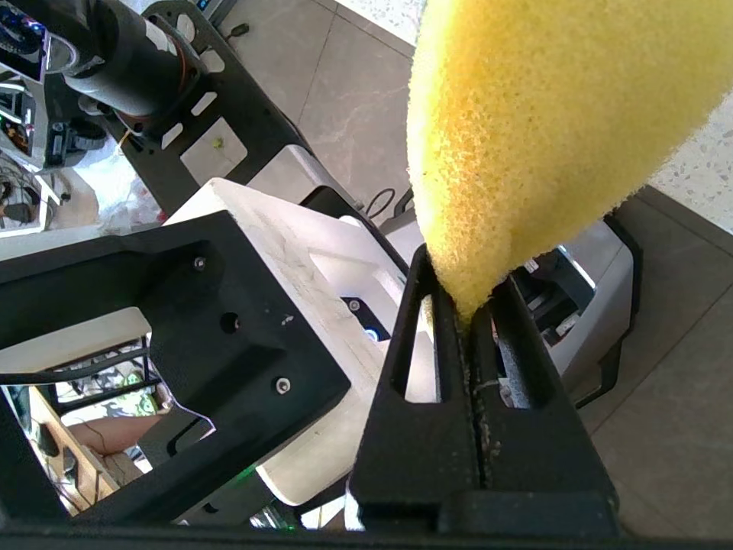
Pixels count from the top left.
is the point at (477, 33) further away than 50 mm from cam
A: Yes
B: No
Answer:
A
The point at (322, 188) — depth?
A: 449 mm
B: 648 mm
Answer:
A
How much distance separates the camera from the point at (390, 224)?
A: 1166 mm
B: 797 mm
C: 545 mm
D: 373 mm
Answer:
A
